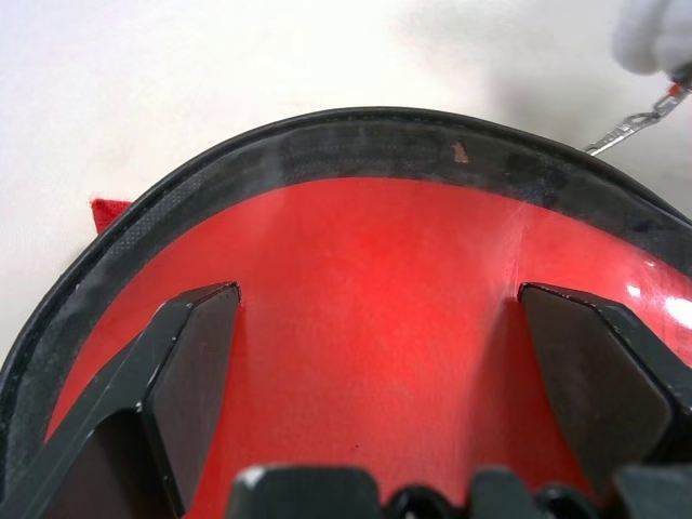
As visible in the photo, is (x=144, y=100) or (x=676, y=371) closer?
(x=676, y=371)

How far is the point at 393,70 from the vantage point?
16.6 centimetres

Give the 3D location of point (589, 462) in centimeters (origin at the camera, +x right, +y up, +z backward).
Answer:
(4.3, -3.6, -7.5)

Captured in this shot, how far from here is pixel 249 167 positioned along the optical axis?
12.0 centimetres

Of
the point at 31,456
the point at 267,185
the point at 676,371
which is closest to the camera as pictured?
the point at 676,371

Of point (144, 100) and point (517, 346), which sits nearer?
point (517, 346)

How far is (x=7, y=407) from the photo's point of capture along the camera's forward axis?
86 mm

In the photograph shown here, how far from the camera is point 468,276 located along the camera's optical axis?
0.354ft

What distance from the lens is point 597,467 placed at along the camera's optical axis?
0.238 feet

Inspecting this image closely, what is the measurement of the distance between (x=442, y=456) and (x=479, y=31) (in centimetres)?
16.6

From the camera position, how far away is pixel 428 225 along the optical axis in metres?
0.114

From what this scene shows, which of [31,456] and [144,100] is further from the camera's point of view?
[144,100]

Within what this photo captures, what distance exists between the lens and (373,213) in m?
0.116

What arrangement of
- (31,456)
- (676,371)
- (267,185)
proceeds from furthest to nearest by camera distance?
(267,185) > (31,456) > (676,371)

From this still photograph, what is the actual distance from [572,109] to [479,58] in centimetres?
4.2

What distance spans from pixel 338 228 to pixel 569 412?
0.067 meters

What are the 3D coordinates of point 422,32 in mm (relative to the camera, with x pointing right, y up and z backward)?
(32, 96, -176)

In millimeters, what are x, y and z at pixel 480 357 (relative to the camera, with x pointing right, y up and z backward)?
(31, -22, -99)

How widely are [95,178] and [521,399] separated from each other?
0.140m

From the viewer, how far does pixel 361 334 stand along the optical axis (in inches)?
3.98

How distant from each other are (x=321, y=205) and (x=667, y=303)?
0.091 meters

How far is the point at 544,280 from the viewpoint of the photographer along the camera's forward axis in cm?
10.8

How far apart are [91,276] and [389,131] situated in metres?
0.089
